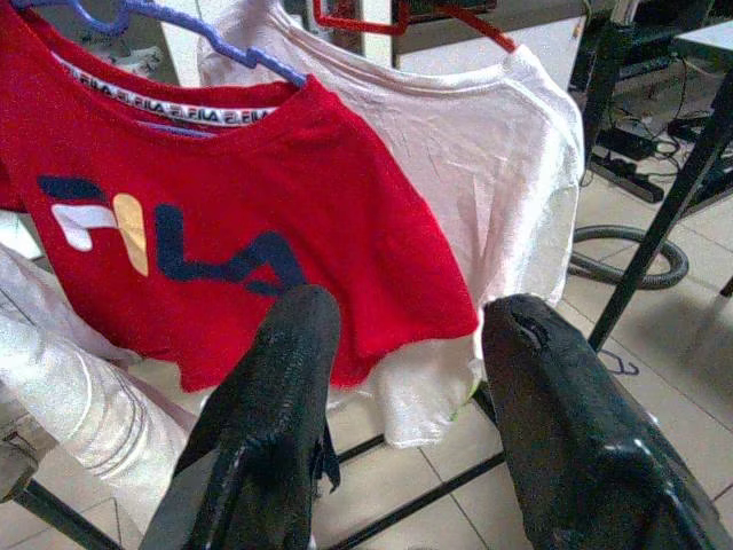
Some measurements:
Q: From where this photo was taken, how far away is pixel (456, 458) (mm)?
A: 940mm
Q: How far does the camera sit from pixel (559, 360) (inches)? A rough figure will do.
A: 3in
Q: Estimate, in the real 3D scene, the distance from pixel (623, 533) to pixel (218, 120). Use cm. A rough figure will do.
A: 29cm
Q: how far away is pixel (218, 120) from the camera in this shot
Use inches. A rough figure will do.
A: 11in
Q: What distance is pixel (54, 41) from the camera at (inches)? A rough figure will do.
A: 11in
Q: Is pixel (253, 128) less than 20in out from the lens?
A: yes
